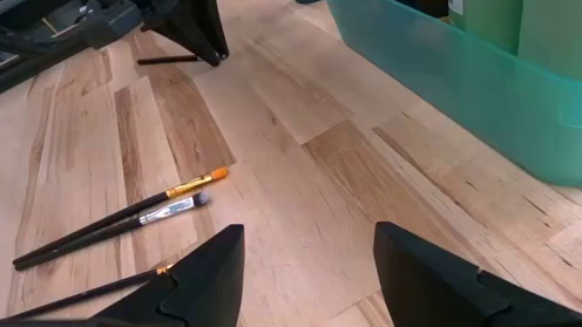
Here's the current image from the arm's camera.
**Could you tell me how far apart the point at [76, 83] and the point at [423, 172] really are?**
47.5 cm

**What's the depth of the point at [434, 286] in this frame?**
7.3 cm

**Guess how far the point at [488, 76] is from the lens.**
18.0 cm

**distance from the point at [249, 14] to the point at [488, 76]?**
35.1 cm

**Please tell me the depth of the point at [562, 45] as seen from the camera.**
14.7 cm

**Where along the depth axis is the point at [249, 14], counting from the camera?**
46.6 cm

